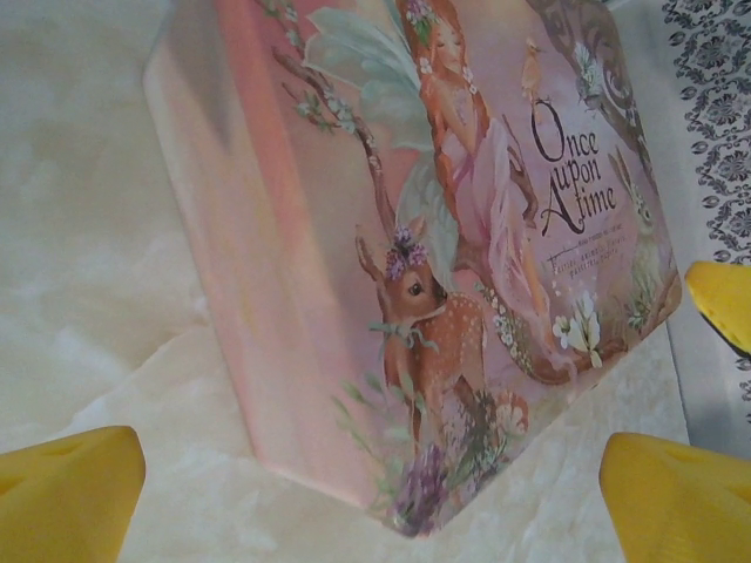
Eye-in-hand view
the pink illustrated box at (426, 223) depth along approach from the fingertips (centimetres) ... 6
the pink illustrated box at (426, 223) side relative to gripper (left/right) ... right
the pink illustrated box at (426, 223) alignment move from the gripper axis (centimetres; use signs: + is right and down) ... (2, -3)
